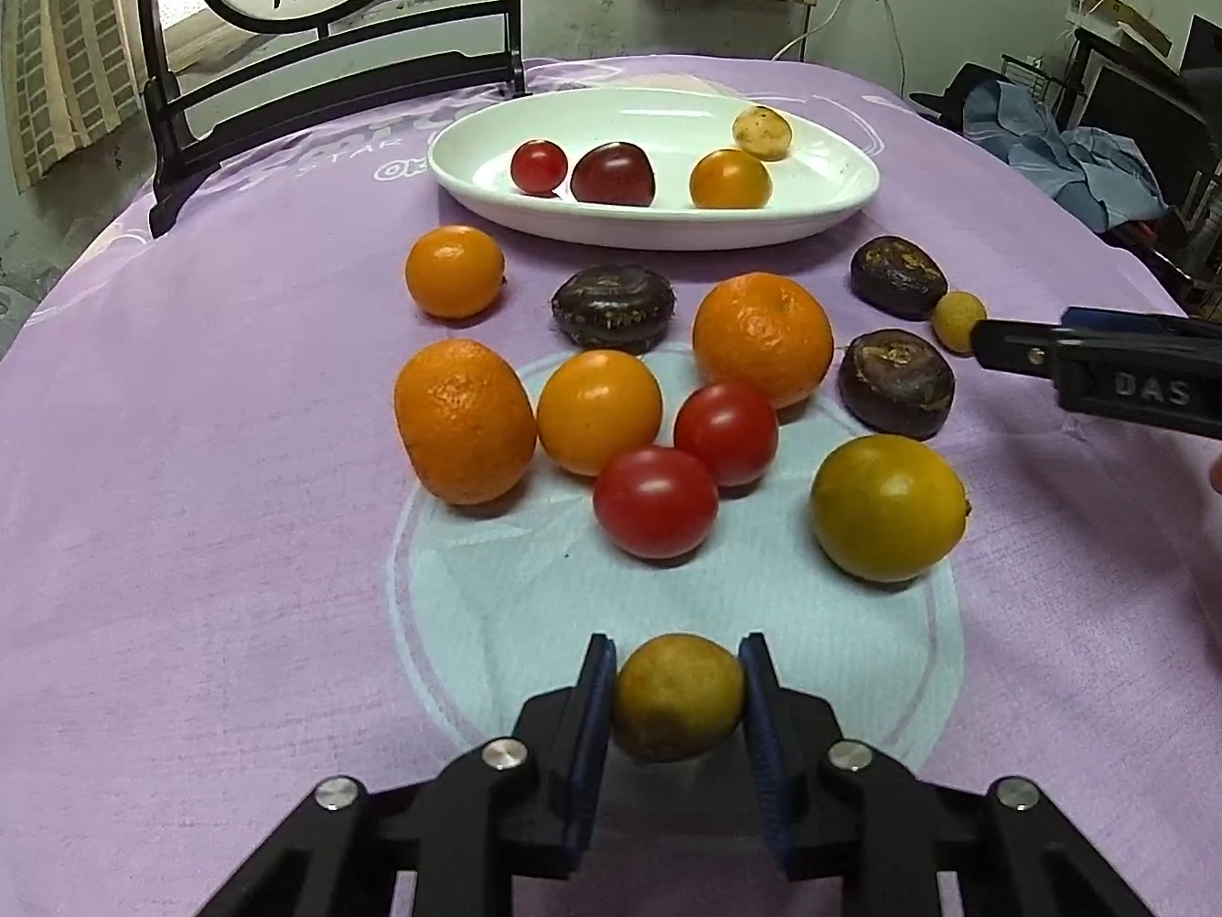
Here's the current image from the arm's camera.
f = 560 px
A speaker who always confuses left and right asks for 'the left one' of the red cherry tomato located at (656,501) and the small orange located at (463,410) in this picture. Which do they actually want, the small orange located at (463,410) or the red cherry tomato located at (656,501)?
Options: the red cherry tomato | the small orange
the red cherry tomato
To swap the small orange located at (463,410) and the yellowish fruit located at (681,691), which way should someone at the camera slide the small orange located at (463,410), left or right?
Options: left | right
right
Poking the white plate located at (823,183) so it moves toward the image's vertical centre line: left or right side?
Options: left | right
right
